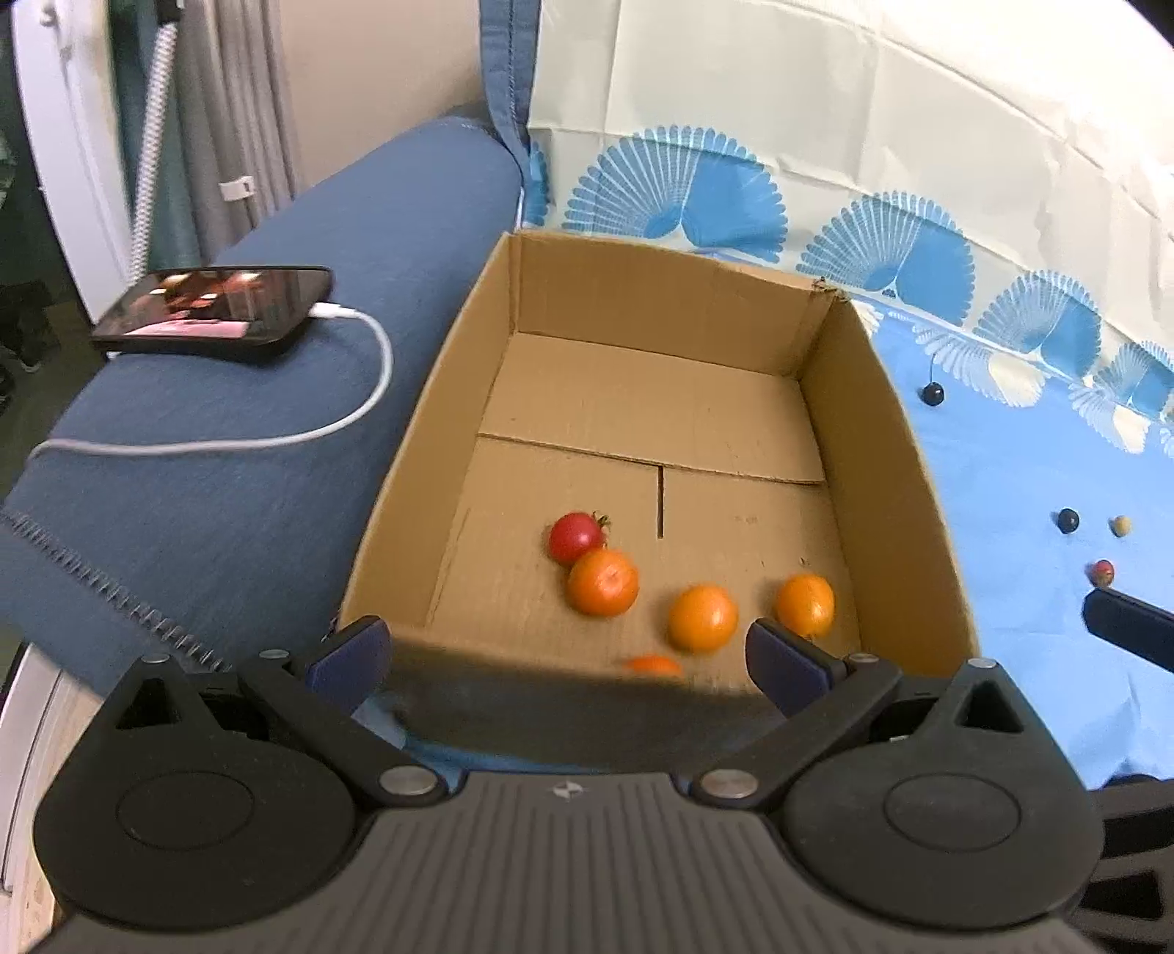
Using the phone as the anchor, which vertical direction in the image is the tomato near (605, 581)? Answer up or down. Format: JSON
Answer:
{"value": "down"}
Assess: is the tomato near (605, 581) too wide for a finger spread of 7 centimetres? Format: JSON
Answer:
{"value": false}
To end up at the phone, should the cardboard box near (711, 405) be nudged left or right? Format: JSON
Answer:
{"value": "left"}
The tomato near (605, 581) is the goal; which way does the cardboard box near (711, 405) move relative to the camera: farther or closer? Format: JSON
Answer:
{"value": "closer"}
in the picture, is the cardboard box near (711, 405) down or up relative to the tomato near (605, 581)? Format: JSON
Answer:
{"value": "up"}
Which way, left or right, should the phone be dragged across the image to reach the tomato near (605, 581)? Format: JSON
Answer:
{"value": "right"}
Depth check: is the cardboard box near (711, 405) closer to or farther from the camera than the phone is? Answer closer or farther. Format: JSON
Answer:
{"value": "farther"}
